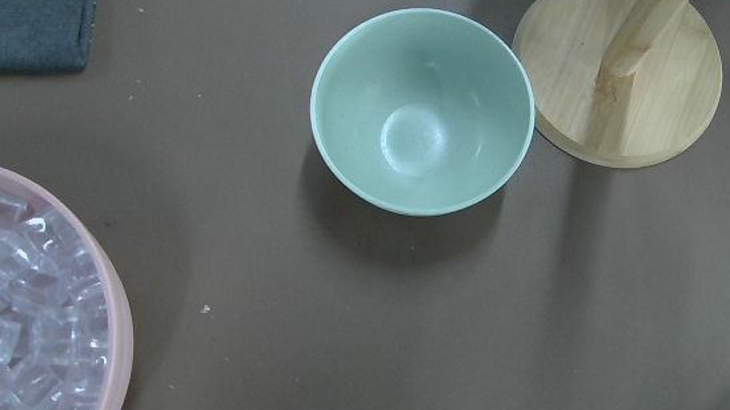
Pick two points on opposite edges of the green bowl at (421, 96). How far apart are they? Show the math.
Physical span ≈ 13.3 cm
Edge pixels: (311, 111), (533, 111)
Apparent span = 533 - 311 = 222 px
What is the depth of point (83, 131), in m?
0.414
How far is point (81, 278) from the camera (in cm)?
31.4
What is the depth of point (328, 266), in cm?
39.6
